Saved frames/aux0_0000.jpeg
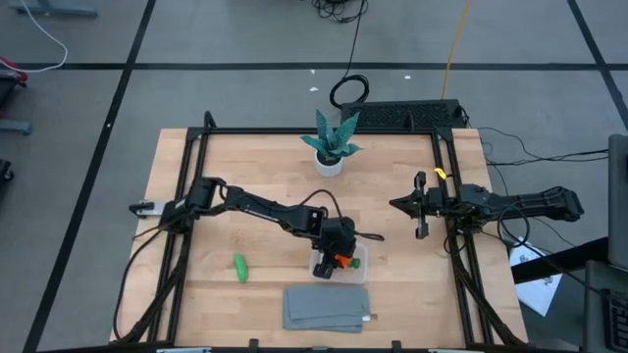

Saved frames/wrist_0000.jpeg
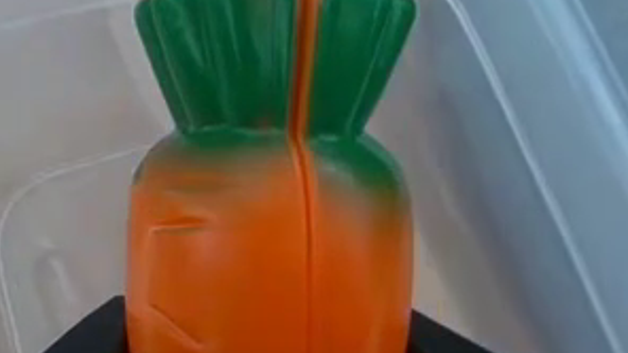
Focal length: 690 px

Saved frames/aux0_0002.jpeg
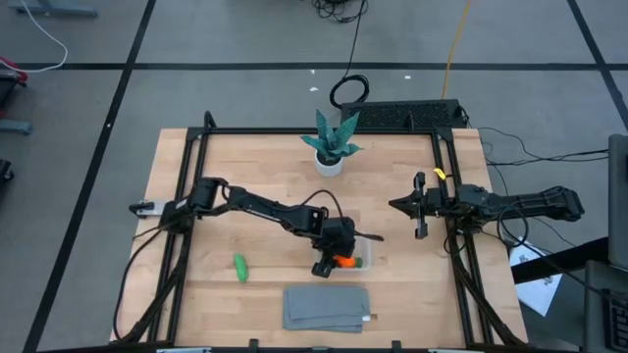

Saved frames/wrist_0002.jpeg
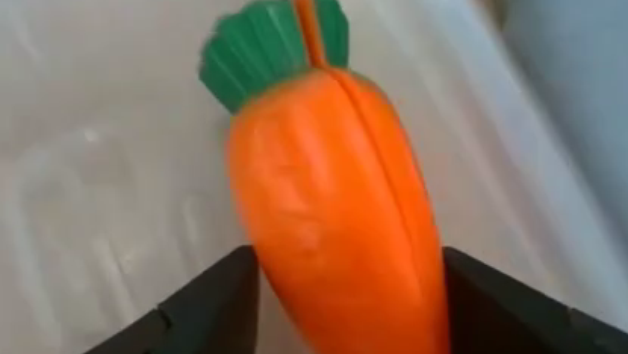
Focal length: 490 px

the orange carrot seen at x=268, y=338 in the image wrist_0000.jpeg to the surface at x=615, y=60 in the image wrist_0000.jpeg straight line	12.3 cm
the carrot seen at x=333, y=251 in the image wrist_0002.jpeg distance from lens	9.0 cm
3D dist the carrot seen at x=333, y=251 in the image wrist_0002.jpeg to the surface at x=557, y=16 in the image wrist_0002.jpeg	9.4 cm
